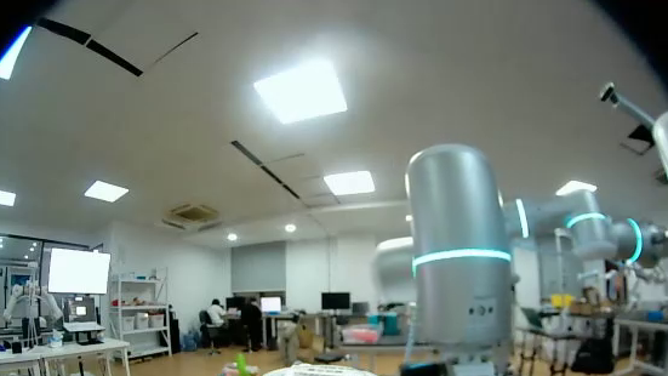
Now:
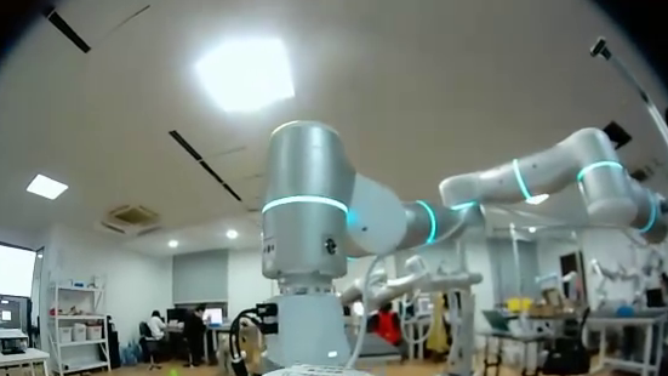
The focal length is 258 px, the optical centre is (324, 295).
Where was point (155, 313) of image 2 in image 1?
[215, 301]
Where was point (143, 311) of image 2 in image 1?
[203, 299]
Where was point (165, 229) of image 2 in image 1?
[224, 225]
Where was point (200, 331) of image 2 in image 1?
[259, 319]
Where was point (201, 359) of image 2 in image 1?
[260, 345]
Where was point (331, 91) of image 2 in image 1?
[380, 104]
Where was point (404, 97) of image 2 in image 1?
[447, 107]
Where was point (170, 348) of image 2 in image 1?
[230, 334]
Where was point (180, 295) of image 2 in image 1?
[238, 284]
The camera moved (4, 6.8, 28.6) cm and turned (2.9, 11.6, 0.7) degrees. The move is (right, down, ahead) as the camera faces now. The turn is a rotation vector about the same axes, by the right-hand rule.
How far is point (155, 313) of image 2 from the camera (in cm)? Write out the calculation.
In image 1: (215, 301)
Lens distortion: too large to triangulate
Estimated depth ≈ 477.6 cm
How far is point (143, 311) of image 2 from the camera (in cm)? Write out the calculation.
In image 1: (203, 299)
Lens distortion: too large to triangulate
Estimated depth ≈ 459.3 cm
